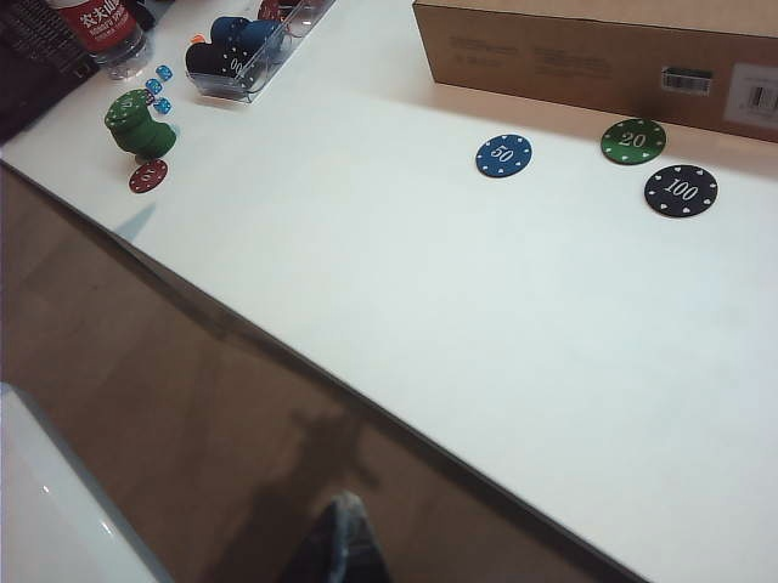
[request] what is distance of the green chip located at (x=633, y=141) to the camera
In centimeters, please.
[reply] approx. 35.6cm
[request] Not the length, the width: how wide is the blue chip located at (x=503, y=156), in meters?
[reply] approx. 0.039m
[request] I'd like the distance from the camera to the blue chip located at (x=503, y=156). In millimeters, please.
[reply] approx. 384mm
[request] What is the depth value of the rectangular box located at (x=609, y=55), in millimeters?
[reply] approx. 344mm
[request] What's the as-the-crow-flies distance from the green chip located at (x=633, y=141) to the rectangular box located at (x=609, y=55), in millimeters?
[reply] approx. 55mm
